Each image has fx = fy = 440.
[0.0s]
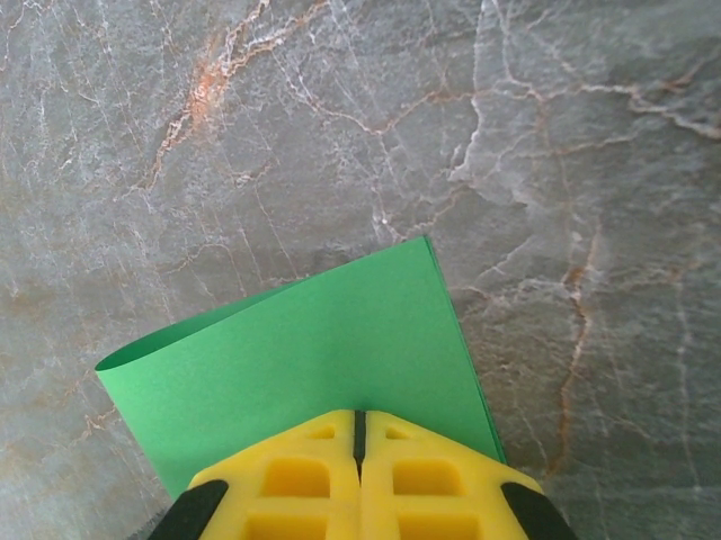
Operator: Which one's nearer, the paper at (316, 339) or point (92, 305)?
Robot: the paper at (316, 339)
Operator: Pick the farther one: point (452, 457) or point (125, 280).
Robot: point (125, 280)
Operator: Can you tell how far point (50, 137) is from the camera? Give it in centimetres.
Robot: 14.1 cm
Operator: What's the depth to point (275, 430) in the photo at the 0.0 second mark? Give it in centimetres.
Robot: 10.1 cm
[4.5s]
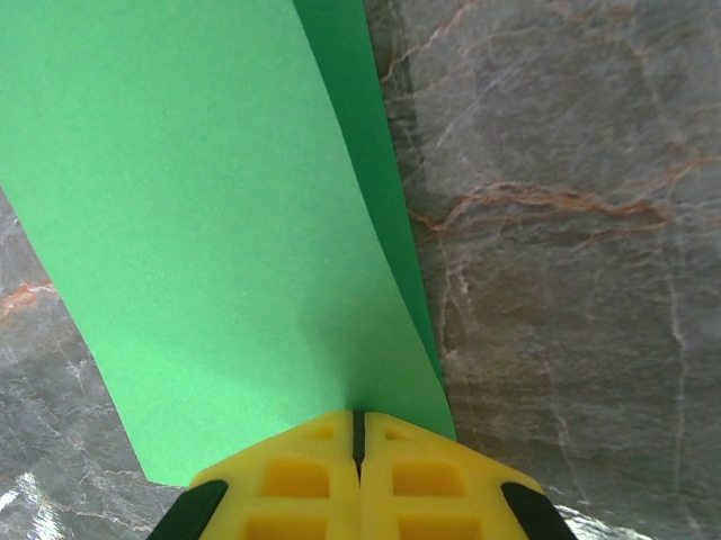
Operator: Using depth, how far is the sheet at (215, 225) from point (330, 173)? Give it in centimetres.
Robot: 2.8 cm
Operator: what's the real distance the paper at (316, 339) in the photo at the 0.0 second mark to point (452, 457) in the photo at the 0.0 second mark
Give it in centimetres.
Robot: 3.5 cm
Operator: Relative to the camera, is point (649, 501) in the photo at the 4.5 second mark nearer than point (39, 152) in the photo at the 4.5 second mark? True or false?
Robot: true
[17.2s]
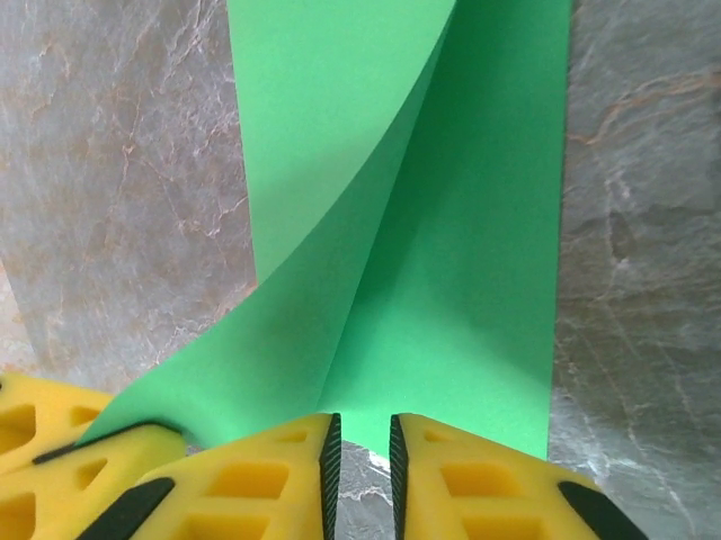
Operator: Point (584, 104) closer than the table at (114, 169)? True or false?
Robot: true
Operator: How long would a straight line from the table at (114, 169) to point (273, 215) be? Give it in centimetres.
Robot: 13.0 cm
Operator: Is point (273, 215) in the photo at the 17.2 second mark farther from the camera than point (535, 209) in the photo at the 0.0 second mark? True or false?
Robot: true
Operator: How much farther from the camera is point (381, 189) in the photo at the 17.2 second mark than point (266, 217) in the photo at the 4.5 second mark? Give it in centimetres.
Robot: 2.4 cm
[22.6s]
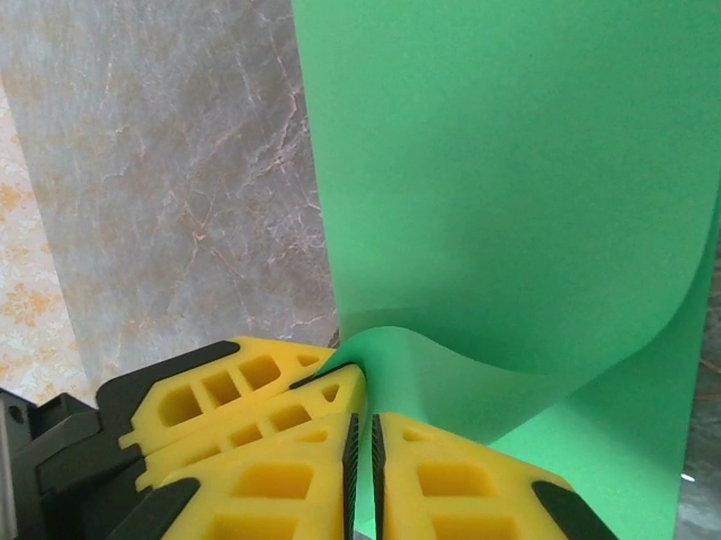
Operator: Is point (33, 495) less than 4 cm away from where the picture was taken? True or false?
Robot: false
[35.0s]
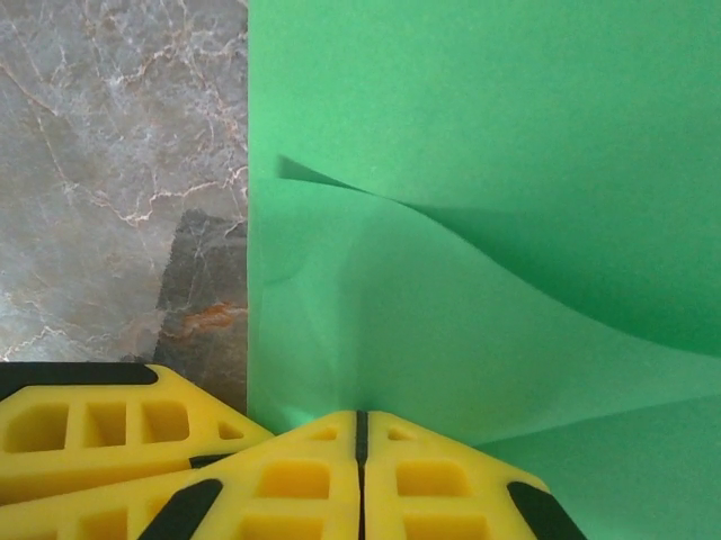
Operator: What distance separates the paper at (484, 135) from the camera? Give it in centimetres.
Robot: 6.3 cm
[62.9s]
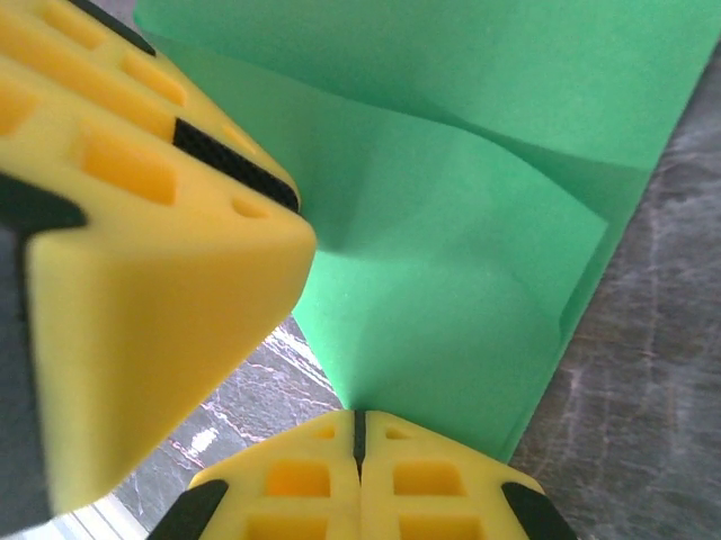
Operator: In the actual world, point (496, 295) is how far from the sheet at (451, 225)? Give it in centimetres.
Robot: 1.3 cm
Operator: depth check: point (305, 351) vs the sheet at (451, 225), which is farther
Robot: point (305, 351)
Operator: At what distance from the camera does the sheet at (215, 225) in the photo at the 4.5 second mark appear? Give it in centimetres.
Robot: 8.7 cm
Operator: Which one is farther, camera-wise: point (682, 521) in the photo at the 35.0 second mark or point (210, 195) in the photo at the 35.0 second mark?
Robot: point (210, 195) in the photo at the 35.0 second mark
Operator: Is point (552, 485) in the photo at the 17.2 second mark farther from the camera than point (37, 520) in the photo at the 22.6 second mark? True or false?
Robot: false
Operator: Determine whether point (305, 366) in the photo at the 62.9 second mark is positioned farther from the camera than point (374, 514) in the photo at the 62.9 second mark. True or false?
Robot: true
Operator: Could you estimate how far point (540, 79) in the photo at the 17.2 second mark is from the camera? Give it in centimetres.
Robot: 8.2 cm
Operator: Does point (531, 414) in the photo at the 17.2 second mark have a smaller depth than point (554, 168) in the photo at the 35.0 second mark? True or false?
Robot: false
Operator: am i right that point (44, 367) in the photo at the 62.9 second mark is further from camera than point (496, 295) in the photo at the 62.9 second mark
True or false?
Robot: false
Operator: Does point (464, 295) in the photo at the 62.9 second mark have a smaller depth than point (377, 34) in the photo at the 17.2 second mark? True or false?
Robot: true
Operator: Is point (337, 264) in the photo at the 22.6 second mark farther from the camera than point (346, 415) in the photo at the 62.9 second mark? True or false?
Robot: true
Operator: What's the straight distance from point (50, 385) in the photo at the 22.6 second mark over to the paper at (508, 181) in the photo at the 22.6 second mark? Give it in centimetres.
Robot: 69.8 cm
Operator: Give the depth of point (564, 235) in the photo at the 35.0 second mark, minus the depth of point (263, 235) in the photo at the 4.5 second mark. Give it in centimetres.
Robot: -2.1 cm
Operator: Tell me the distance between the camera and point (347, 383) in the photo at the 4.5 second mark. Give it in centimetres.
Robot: 8.8 cm
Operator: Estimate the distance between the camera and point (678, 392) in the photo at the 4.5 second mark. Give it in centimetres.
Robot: 6.6 cm
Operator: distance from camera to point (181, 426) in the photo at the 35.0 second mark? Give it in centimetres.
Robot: 10.5 cm
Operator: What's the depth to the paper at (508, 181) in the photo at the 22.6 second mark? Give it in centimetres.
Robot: 9.4 cm
